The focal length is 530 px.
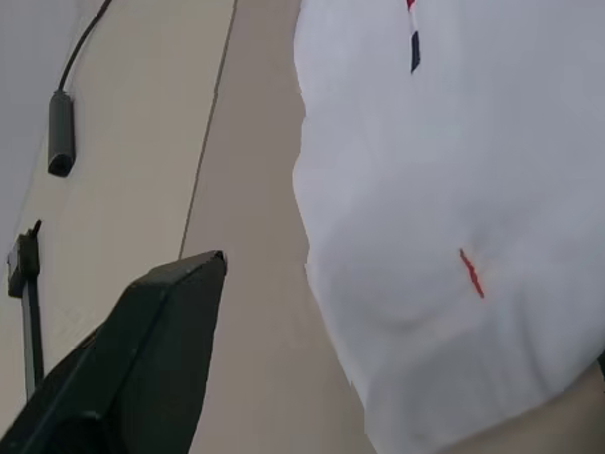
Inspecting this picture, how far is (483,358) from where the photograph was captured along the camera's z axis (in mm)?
95

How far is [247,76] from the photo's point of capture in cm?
23.7

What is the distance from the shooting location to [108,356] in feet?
0.218

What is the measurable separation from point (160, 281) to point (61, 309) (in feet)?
1.062

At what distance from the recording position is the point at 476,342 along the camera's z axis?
0.096m

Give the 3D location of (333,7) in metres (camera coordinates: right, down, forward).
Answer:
(0.011, -0.075, 0.181)

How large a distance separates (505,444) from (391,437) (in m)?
0.027

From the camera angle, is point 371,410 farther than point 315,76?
No

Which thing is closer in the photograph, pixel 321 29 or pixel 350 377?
pixel 350 377

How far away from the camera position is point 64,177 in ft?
1.542

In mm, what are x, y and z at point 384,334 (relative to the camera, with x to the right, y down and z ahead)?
(19, 24, 117)

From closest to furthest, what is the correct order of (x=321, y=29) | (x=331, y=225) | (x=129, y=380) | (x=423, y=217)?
(x=129, y=380) < (x=423, y=217) < (x=331, y=225) < (x=321, y=29)

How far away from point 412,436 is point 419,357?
0.017 m

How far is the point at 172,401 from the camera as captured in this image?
0.075 m

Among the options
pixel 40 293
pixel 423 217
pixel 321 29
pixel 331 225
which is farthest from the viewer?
pixel 40 293

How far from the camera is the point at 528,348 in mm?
88

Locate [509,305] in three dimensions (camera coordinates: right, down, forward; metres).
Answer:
(0.037, 0.014, 0.089)

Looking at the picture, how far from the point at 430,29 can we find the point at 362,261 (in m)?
0.059

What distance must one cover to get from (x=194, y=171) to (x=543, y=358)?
0.646 feet

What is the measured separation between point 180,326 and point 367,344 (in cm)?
5.5

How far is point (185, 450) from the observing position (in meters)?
0.081

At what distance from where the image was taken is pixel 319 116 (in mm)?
169

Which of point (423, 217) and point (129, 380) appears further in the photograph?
point (423, 217)
